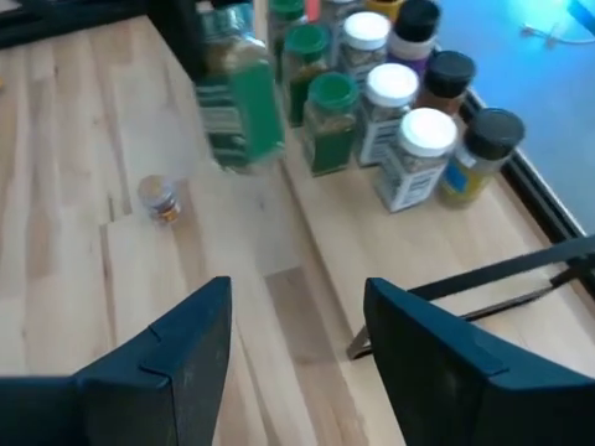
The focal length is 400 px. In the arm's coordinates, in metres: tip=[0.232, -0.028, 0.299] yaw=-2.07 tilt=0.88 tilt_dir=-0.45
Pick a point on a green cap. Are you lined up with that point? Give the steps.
Green cap: at (334, 93)
Where the gripper would land if lowered straight down: (293, 407)
Offset right in the picture ≈ 0.044 m
Offset up in the picture ≈ 0.249 m
Picture right, in the arm's axes = (cos(yaw), sin(yaw)) = (cos(-2.07), sin(-2.07)) = (-0.479, -0.878)
Picture up, in the arm's axes = (-sin(yaw), cos(yaw)) = (0.878, -0.479)
Move = offset right · picture right + offset up · picture up = 0.044 · (-0.479, -0.878) + 0.249 · (0.878, -0.479) = (0.198, -0.158) m
Goal = tip + move = (0.232, -0.028) + (0.198, -0.158) = (0.430, -0.186) m
Distance to move = √(0.198² + (-0.158)²) = 0.253 m
Lined up (within 0.02 m)? 0.253 ≥ 0.02, so no
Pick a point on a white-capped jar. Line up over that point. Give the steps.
White-capped jar: at (417, 160)
Where the gripper would land if lowered straight down: (293, 407)
Offset right in the picture ≈ 0.112 m
Offset up in the picture ≈ 0.183 m
Picture right, in the arm's axes = (cos(yaw), sin(yaw)) = (cos(-2.07), sin(-2.07)) = (-0.479, -0.878)
Picture up, in the arm's axes = (-sin(yaw), cos(yaw)) = (0.878, -0.479)
Move = offset right · picture right + offset up · picture up = 0.112 · (-0.479, -0.878) + 0.183 · (0.878, -0.479) = (0.107, -0.186) m
Goal = tip + move = (0.232, -0.028) + (0.107, -0.186) = (0.339, -0.214) m
Distance to move = √(0.107² + (-0.186)²) = 0.215 m
Lined up already (within 0.02 m)? 0.215 ≥ 0.02, so no
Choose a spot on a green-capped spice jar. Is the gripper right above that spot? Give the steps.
Green-capped spice jar: at (331, 119)
Where the gripper would land if lowered straight down: (293, 407)
Offset right in the picture ≈ 0.042 m
Offset up in the picture ≈ 0.230 m
Picture right, in the arm's axes = (cos(yaw), sin(yaw)) = (cos(-2.07), sin(-2.07)) = (-0.479, -0.878)
Picture up, in the arm's axes = (-sin(yaw), cos(yaw)) = (0.878, -0.479)
Move = offset right · picture right + offset up · picture up = 0.042 · (-0.479, -0.878) + 0.230 · (0.878, -0.479) = (0.182, -0.147) m
Goal = tip + move = (0.232, -0.028) + (0.182, -0.147) = (0.414, -0.175) m
Distance to move = √(0.182² + (-0.147)²) = 0.234 m
Lined up (within 0.02 m)? 0.234 ≥ 0.02, so no
